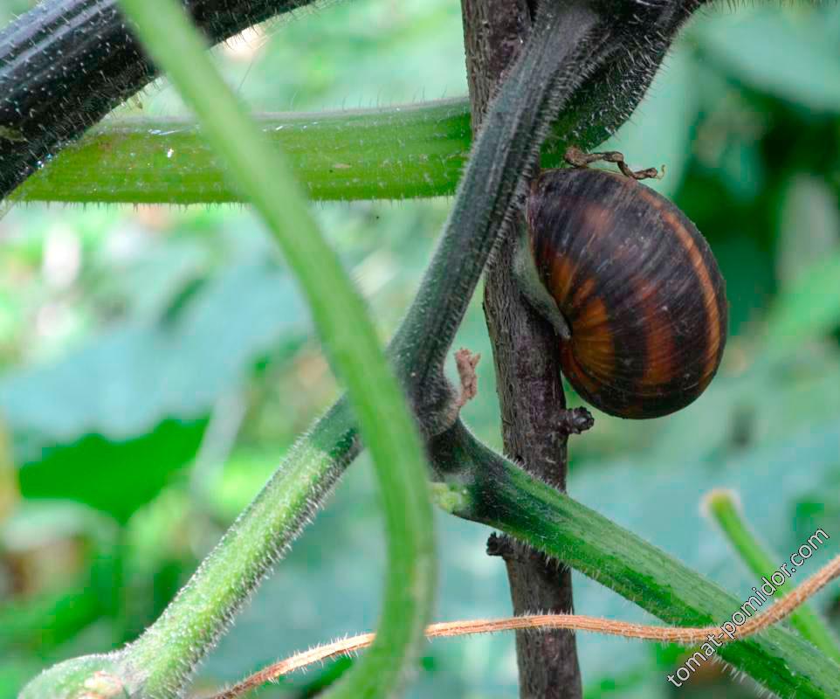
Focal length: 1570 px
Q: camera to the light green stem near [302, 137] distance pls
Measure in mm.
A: 204 mm
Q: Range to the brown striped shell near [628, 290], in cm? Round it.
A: 19 cm
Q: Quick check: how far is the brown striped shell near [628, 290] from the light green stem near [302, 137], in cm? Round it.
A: 5 cm
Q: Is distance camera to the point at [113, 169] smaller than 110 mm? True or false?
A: False
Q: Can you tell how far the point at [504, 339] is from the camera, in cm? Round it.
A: 20 cm
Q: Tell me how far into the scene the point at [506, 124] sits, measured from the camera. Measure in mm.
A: 174 mm
